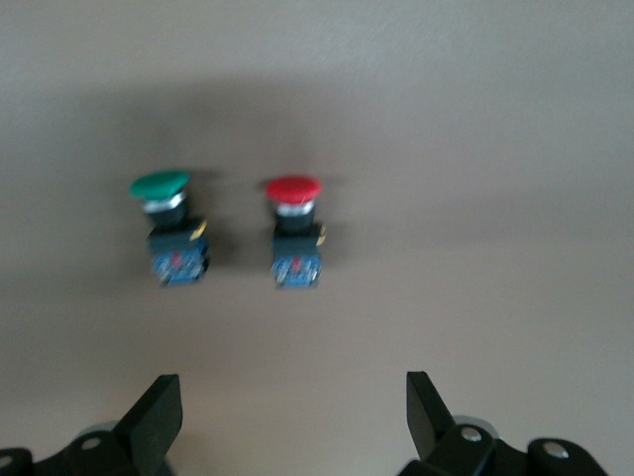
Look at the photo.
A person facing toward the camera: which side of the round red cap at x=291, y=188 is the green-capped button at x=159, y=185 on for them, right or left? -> Right.
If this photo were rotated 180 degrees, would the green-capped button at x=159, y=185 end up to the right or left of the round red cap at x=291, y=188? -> Right.
